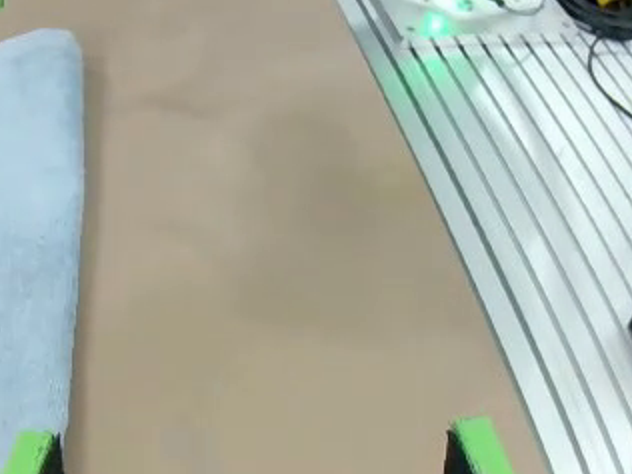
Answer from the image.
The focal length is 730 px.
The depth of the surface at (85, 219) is 40.9cm.
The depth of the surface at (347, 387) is 36.8cm.
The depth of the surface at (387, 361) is 38.0cm.
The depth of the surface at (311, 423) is 35.3cm.
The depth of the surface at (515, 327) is 57.3cm.
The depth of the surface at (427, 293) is 40.9cm.
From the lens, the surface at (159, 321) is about 37.5cm away.
